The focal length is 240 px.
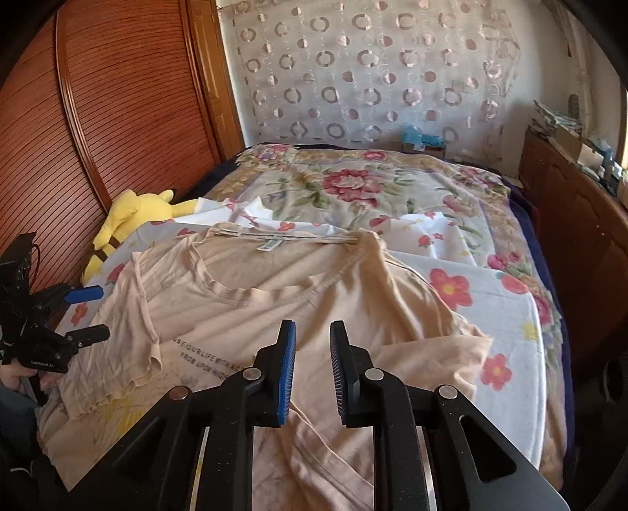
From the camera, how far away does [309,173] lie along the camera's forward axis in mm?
1010

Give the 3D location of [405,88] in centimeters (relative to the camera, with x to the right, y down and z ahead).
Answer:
(65.3, -126.1, 127.2)

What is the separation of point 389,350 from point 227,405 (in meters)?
0.141

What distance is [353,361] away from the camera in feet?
0.273

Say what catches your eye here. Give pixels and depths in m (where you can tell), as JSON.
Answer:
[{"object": "wooden slatted panel", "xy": [118, 118]}, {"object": "T-shirt", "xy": [274, 283], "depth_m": 0.243}, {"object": "white flower-print sheet", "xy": [471, 283], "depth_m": 0.212}]

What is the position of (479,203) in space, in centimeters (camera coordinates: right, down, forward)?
(63.8, -24.6, 74.8)

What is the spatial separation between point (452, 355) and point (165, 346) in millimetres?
256

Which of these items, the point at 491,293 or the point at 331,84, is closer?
the point at 491,293

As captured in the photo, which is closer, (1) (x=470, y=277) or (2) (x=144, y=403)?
(2) (x=144, y=403)

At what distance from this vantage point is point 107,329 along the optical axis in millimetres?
173

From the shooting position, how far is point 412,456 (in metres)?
0.040

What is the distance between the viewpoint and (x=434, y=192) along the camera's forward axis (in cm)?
81.8

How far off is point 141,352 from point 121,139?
3.028 ft

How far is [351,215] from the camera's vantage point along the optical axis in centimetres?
75.3

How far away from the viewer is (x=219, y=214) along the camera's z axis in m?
0.644

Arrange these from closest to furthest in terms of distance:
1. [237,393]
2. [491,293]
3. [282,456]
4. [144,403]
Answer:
[237,393] < [282,456] < [144,403] < [491,293]

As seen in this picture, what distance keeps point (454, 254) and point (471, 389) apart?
0.510m

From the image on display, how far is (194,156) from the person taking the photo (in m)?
1.016
